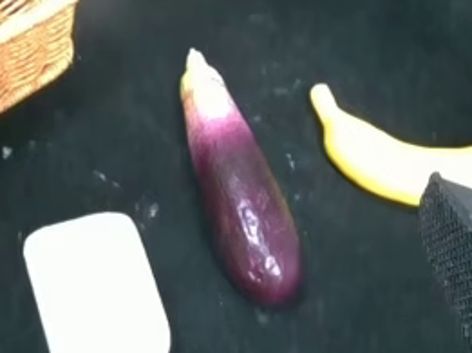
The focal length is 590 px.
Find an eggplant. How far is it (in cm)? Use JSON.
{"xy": [246, 207], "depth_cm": 31.6}
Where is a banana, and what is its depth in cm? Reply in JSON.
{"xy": [391, 165], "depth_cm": 36.2}
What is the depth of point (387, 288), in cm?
35.5
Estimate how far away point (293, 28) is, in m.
0.42
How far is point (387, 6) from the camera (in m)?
0.45
